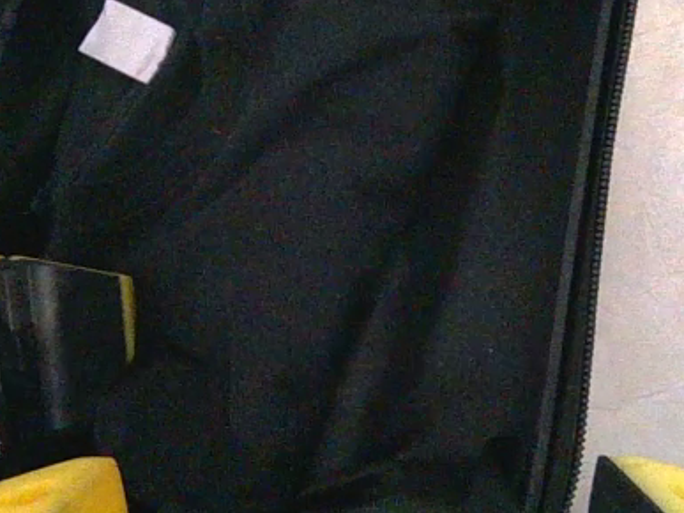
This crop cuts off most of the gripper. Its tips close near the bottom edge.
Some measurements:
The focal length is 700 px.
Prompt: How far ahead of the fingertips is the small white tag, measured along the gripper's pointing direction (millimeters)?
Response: about 293 millimeters

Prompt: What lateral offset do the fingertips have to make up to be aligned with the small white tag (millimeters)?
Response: left: 116 millimeters

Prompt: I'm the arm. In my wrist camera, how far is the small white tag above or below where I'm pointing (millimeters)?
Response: up: 4 millimeters

